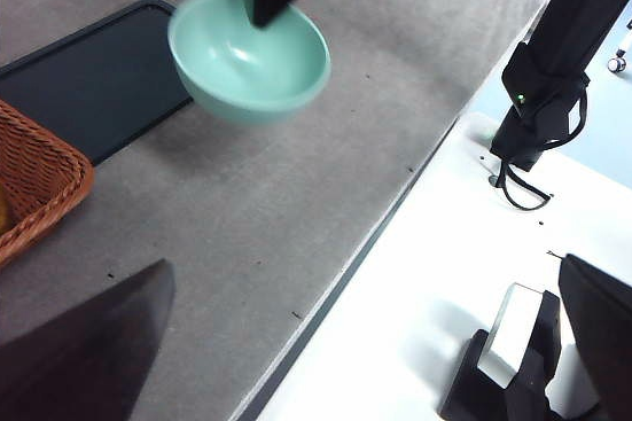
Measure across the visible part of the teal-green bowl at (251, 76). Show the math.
True size: about 14.0 cm
Opposite edges: (169, 34), (325, 84)
Size in pixels = sqrt((325 - 169)^2 + (84 - 34)^2) = 164 px
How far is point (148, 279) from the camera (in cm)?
11.0
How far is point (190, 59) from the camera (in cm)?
47.4
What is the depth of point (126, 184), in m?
0.499
